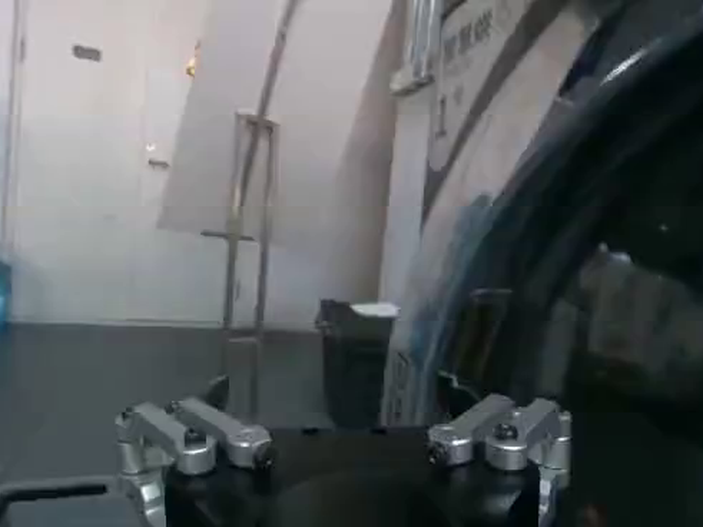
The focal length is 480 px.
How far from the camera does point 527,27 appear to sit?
286 millimetres

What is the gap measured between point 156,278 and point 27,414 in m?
1.59

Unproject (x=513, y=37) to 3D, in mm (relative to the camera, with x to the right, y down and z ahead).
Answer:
(99, -138, 301)

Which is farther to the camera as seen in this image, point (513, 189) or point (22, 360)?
point (22, 360)

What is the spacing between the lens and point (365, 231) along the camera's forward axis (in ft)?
11.39

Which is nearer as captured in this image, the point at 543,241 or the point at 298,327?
the point at 543,241

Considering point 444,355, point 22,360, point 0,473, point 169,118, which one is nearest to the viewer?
point 444,355

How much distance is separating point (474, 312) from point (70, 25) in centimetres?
345.0

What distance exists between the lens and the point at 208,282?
321.2cm

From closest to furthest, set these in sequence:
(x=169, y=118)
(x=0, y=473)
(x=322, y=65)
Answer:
(x=0, y=473) < (x=322, y=65) < (x=169, y=118)

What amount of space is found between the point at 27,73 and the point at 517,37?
10.952 feet

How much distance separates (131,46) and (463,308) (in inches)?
132.87

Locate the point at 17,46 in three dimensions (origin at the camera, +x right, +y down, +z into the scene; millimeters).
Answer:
(-1998, -1299, 2687)

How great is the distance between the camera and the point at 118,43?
9.596ft

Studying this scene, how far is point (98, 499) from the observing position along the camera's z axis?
29.22 inches

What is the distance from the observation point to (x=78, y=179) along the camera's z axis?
2860 millimetres

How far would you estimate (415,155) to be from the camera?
1.97 meters

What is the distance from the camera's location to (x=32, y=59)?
107.28 inches

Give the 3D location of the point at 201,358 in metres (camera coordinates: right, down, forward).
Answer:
(-0.815, 0.514, 2.494)

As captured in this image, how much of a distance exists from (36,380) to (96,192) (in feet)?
4.66

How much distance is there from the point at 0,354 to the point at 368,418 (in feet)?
6.08

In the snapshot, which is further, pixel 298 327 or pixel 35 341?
pixel 298 327

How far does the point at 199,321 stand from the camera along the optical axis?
3223 mm
